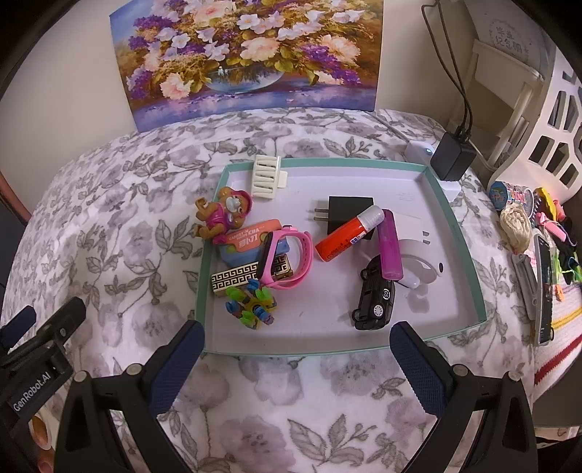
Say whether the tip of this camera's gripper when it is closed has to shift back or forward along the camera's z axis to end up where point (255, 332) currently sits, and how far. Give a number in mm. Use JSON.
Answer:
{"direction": "forward", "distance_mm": 74}

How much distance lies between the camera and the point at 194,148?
1.076 feet

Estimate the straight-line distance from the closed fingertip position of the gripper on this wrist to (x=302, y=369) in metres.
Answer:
0.09

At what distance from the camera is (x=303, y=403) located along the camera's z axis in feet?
0.56

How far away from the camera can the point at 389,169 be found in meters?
0.28

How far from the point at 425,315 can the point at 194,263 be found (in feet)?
0.87

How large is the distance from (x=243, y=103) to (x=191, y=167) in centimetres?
21.0

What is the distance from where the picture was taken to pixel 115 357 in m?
0.18

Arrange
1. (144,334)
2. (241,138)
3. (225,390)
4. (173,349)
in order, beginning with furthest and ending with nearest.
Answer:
(241,138) → (144,334) → (225,390) → (173,349)

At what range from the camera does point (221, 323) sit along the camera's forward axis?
20.7 centimetres

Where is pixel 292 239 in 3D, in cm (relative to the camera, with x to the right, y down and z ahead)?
(-0.3, -1.8, 24.9)

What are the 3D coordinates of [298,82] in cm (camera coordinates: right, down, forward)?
(0.8, -35.8, 35.9)

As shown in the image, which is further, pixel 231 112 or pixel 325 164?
pixel 231 112

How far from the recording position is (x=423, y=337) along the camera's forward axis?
0.19m

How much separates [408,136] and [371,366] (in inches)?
16.12

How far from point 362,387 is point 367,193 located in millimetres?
233

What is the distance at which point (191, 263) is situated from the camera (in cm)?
24.2

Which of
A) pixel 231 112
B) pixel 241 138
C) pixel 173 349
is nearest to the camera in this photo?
pixel 173 349

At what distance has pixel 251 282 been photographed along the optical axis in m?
0.18

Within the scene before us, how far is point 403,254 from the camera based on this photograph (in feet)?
0.62

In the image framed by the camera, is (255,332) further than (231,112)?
No

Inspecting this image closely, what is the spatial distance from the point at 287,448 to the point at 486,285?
0.999 feet

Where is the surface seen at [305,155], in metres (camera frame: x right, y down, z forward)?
(0.016, -0.155, 0.321)

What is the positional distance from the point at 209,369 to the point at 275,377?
0.07m

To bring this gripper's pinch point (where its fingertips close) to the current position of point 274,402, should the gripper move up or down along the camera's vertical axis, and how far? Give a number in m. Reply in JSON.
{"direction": "down", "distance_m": 0.097}

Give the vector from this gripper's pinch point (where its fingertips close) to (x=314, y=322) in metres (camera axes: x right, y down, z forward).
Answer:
(0.018, 0.027, 0.077)

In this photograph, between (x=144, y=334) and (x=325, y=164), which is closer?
(x=144, y=334)
